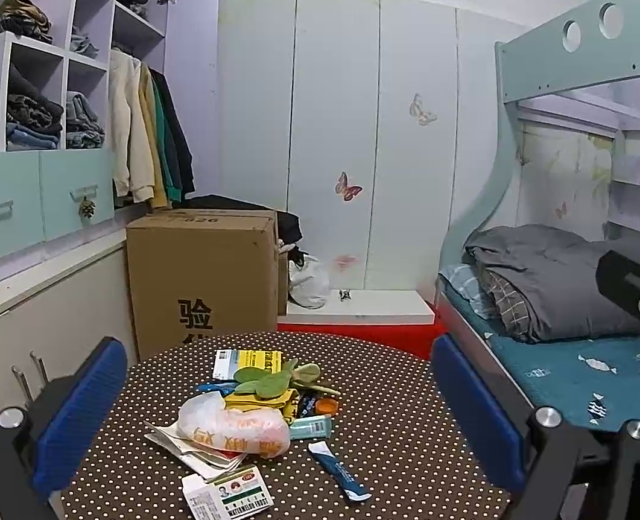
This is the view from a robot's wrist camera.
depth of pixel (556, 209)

About 1740 millimeters

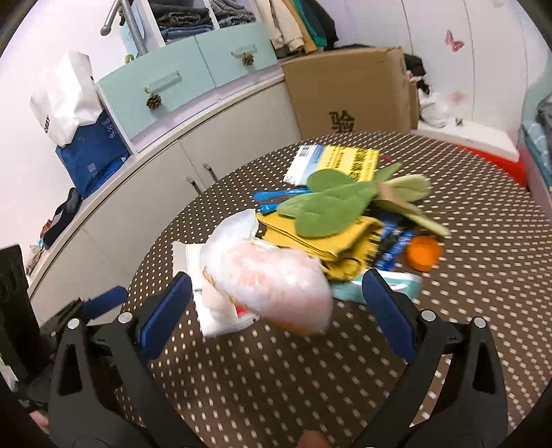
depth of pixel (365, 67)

About 523 millimeters

